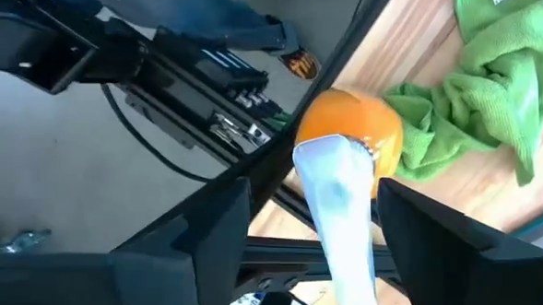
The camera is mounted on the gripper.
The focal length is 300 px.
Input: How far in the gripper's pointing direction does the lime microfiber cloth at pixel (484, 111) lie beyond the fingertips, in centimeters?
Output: 16.3 cm
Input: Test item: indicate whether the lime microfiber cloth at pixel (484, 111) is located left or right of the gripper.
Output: right
